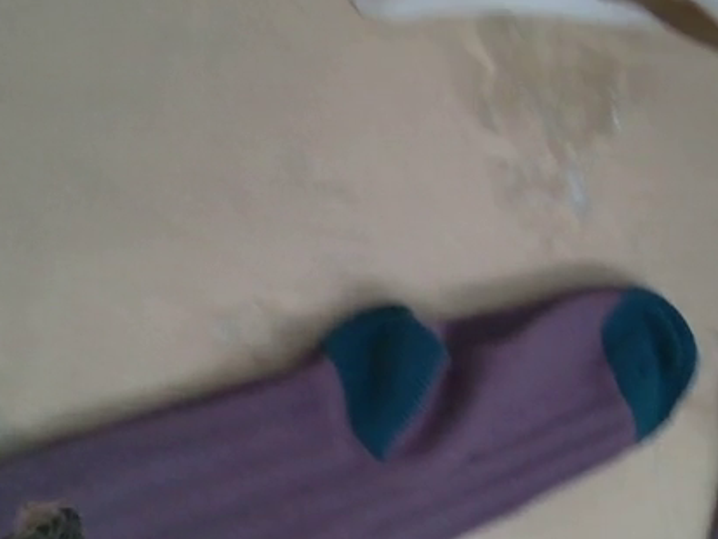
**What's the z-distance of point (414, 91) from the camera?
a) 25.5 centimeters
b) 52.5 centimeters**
a

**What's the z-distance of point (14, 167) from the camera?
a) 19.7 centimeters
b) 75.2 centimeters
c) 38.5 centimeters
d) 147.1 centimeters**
a

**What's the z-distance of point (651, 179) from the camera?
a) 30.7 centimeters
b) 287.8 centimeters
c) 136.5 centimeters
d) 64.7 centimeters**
a

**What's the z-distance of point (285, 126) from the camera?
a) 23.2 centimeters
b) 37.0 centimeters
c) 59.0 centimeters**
a

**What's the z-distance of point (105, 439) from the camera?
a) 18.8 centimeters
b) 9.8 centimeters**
a

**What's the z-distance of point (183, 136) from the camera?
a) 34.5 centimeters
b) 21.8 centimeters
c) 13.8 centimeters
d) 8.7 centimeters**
b

